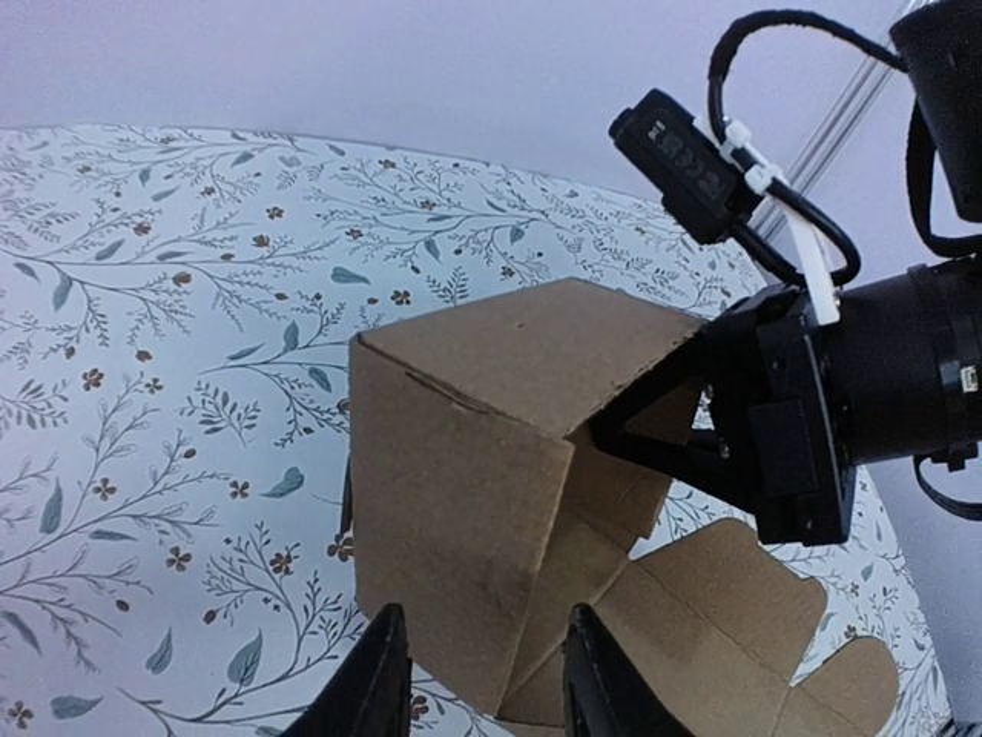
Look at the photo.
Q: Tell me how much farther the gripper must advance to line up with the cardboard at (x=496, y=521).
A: Close to 2.2 cm.
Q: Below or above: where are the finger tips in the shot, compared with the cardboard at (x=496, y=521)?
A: In the shot, the finger tips are below the cardboard at (x=496, y=521).
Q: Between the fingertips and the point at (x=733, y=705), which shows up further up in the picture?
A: In the picture, the fingertips appear further up.
